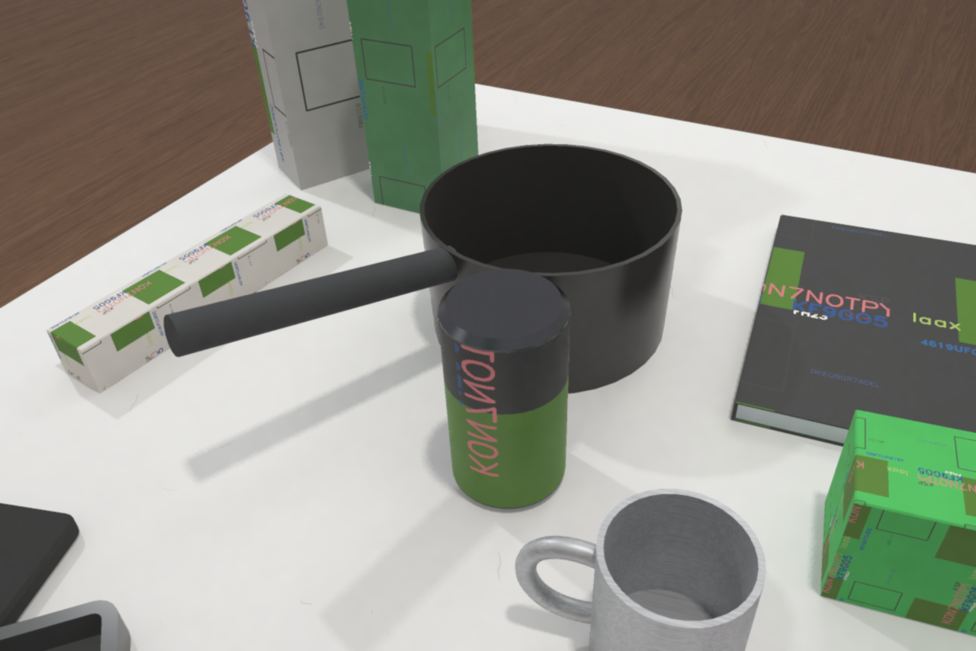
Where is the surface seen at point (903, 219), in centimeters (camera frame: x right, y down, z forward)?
(34.5, -8.8, 68.0)

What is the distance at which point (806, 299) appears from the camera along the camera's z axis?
0.57 m

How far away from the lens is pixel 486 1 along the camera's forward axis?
10.441 ft

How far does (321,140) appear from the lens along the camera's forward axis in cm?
74.3

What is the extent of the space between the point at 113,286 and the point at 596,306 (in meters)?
0.39

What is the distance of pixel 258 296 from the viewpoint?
42.5 cm

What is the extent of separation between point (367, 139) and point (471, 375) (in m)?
0.36

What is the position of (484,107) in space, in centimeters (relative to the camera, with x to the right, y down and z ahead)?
(-0.4, -23.6, 88.9)

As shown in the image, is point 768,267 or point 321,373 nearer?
point 321,373

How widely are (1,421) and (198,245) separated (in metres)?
0.18

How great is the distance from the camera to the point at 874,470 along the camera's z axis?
1.235 feet

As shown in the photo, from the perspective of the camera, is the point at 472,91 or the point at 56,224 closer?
the point at 472,91

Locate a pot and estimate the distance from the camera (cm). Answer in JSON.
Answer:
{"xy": [507, 229], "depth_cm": 63.6}

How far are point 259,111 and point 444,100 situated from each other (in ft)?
6.39

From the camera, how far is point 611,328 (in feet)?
1.65

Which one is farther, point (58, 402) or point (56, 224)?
point (56, 224)

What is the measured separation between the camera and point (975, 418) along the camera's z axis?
0.48 meters

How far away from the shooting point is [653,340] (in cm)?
54.6

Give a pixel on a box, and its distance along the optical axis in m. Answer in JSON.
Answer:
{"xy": [184, 284], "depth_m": 0.578}
